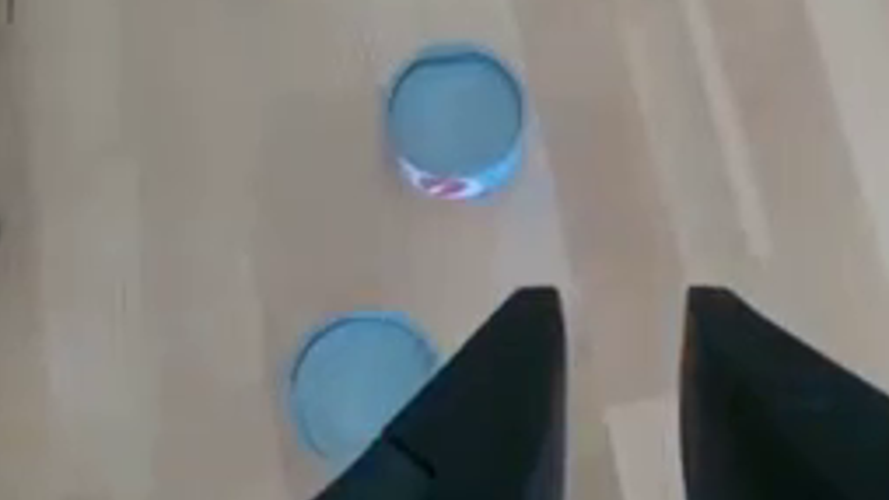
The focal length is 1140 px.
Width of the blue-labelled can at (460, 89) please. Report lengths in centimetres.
6.1
